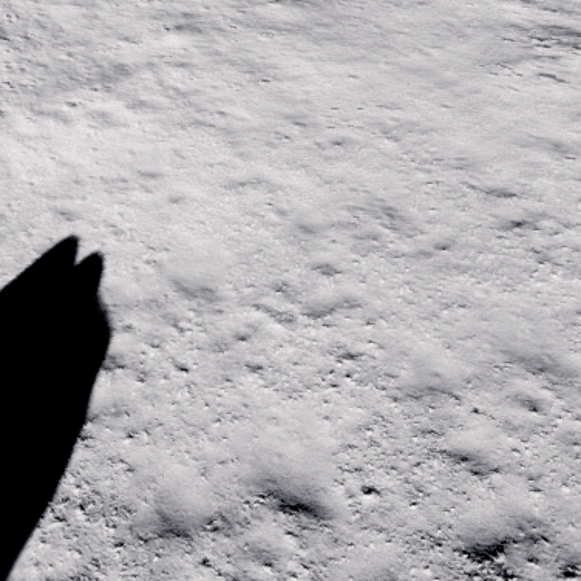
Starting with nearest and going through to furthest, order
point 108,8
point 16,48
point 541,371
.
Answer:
point 541,371 < point 16,48 < point 108,8

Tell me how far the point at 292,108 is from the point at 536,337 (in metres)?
8.45

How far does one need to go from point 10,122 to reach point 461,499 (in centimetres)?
1348

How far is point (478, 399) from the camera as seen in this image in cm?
751

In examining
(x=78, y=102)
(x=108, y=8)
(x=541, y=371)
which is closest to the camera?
(x=541, y=371)

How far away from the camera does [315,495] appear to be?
6873mm

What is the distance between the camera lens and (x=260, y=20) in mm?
16048

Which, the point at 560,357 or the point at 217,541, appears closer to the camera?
the point at 217,541

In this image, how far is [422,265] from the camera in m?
9.29

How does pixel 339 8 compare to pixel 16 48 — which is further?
pixel 339 8

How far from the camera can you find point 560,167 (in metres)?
10.7

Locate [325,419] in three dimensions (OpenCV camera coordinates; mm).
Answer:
(509, 1873, 7532)

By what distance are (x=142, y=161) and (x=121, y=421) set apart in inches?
265

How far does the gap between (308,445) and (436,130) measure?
8.45 m

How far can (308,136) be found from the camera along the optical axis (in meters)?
12.2

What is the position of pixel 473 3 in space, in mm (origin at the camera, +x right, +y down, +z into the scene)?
(6308, -9920, 16339)

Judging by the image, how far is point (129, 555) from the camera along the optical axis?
6556 millimetres

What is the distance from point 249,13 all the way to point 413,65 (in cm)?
634

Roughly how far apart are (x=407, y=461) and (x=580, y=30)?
49.0 feet

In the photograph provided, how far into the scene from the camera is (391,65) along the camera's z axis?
1410cm

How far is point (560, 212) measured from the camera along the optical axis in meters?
9.79

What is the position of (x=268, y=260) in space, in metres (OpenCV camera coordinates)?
(-0.45, -0.63, 9.72)

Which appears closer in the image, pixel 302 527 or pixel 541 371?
pixel 302 527
